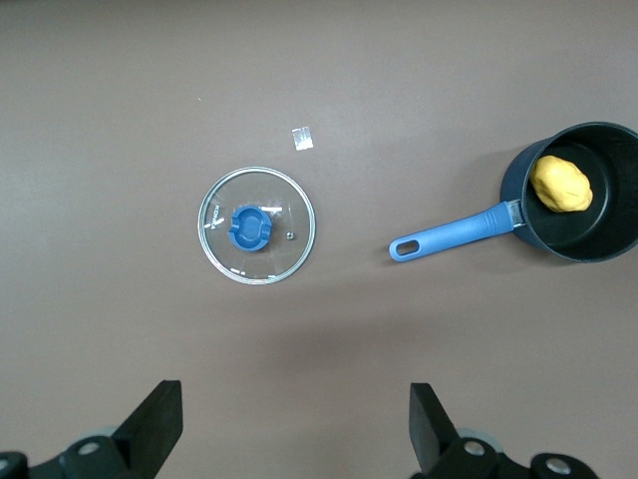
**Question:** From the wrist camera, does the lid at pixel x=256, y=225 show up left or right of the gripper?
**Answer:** Left!

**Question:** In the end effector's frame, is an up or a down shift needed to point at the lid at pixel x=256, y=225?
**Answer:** Go up.

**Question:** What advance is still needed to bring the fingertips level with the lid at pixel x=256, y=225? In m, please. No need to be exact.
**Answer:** The lid at pixel x=256, y=225: 0.36 metres.

